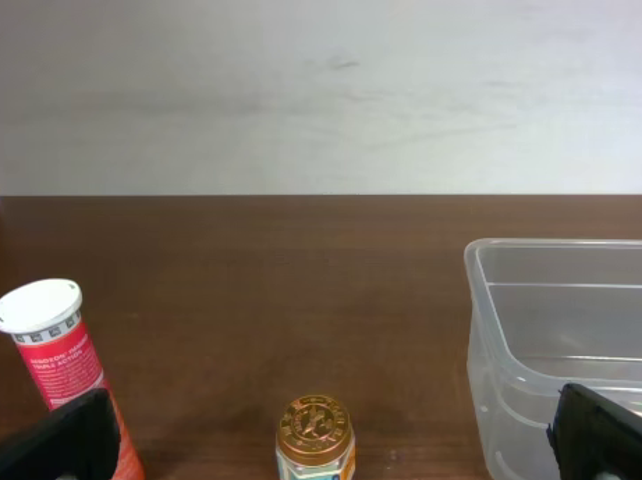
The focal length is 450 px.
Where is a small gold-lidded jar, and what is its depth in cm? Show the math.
Pixel: (315, 433)
Edge pixels: (276, 448), (354, 448)
Size in the image = 354 - 276 = 78 px
Actual size ≈ 4.2 cm
Distance = focal length * actual size / size in the image = 450 * 4.2 / 78 = 24.2 cm
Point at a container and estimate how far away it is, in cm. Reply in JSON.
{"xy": [637, 319], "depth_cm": 31.5}
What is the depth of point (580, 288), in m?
0.30
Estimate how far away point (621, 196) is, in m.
0.61
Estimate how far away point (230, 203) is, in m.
0.64
